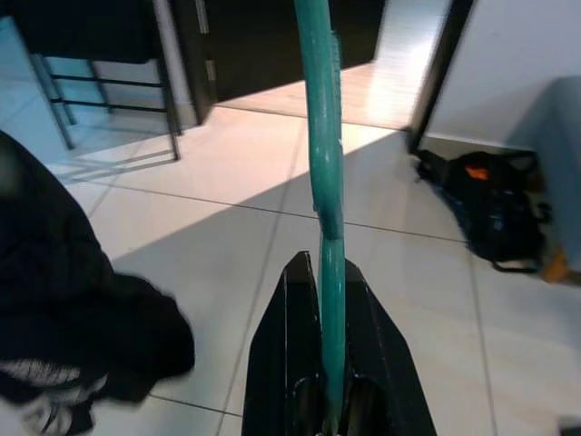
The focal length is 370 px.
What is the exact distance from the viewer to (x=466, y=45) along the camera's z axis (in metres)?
0.928

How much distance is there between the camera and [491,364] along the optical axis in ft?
2.705

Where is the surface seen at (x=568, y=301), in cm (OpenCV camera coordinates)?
(69.6, 21.9, 91.6)

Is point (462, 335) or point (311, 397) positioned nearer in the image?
point (311, 397)

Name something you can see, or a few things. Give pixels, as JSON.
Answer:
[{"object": "black bag", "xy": [495, 209]}]

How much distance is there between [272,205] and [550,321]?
0.765 m

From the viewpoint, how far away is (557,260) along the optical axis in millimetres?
879

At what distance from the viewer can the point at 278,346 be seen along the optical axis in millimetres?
69

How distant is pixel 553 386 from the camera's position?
31.53 inches

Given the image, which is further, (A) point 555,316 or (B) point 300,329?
(A) point 555,316

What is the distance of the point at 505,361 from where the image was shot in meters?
0.830

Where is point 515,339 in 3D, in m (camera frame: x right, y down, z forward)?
(0.526, 0.295, 0.858)

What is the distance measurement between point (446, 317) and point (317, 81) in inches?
37.28

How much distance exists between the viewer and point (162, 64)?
1.037 metres

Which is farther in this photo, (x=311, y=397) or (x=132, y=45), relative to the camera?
(x=132, y=45)

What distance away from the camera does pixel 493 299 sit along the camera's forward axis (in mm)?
918

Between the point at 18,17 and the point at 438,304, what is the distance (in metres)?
1.277

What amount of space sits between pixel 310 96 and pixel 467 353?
938mm
